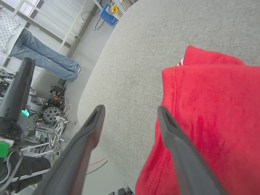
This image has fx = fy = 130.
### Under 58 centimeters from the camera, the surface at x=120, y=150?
Yes.

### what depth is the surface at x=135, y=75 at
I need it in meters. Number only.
0.269

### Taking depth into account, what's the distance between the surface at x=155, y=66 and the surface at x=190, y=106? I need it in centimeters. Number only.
12.1

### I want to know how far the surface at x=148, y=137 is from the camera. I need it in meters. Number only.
0.197

